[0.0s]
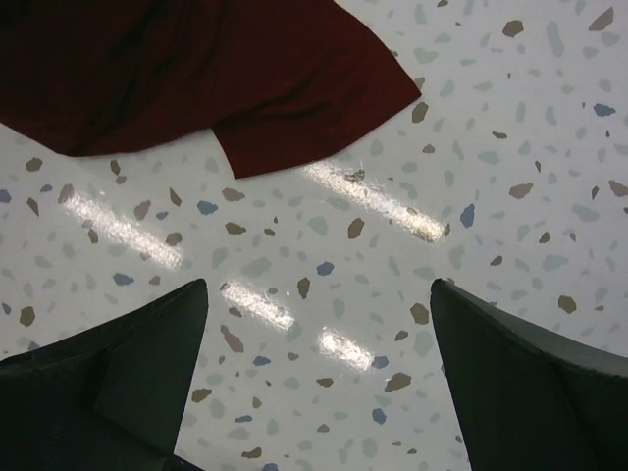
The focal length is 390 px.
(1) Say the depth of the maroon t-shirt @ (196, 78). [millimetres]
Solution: approx. 337 mm
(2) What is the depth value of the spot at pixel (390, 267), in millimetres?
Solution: approx. 353 mm
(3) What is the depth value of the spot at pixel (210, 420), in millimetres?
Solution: approx. 359 mm
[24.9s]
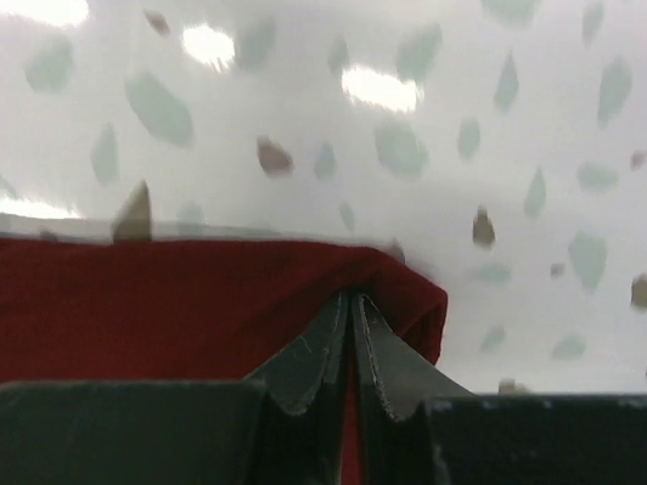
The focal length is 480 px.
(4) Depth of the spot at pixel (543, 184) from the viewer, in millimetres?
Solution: approx. 142 mm
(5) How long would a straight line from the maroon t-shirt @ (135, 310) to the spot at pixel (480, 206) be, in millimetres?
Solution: approx. 109 mm
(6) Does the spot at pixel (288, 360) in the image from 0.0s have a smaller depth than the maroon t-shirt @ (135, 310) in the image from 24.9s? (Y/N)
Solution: N
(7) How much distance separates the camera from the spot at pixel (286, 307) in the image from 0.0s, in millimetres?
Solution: approx. 354 mm
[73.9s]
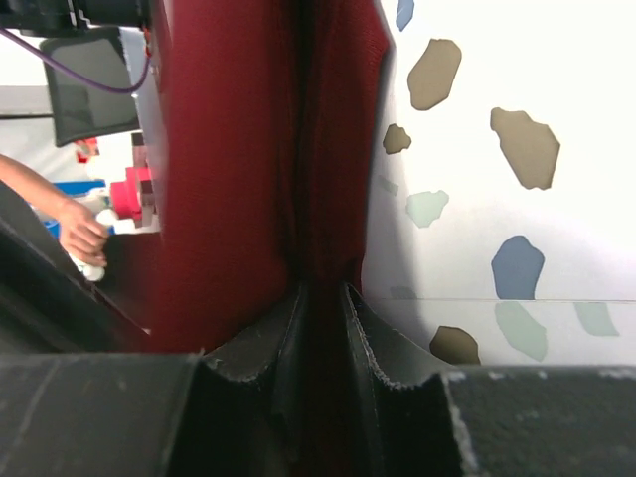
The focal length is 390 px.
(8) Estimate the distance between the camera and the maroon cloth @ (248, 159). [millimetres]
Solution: approx. 111 mm
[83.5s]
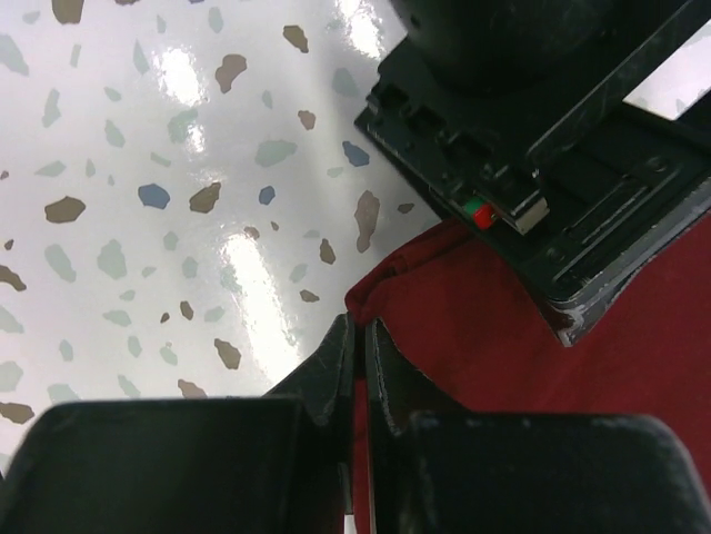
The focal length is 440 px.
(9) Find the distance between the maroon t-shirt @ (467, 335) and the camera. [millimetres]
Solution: approx. 211 mm
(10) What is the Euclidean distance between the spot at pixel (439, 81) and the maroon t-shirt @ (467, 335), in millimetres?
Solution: approx. 124 mm
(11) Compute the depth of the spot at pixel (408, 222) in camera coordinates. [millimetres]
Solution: approx. 227 mm
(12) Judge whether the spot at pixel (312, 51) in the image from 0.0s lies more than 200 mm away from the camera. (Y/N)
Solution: Y
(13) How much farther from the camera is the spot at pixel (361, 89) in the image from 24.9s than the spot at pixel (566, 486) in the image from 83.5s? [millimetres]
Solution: 100 mm
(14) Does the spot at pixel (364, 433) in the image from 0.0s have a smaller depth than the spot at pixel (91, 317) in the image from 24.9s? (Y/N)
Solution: N
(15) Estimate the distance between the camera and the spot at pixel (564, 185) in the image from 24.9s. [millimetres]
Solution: approx. 143 mm
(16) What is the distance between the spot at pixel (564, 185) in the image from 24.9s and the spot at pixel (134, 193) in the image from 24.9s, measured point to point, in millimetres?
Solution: approx. 127 mm
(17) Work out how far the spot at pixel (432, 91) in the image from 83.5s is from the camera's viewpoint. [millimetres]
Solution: approx. 129 mm
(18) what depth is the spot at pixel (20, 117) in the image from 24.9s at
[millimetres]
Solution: approx. 128 mm
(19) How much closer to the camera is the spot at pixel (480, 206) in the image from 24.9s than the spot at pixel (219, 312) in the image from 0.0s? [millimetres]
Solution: 211 mm
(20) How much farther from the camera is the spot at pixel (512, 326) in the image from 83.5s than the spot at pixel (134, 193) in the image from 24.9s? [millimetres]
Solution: 77 mm
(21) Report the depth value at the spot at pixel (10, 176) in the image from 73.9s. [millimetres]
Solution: approx. 873 mm
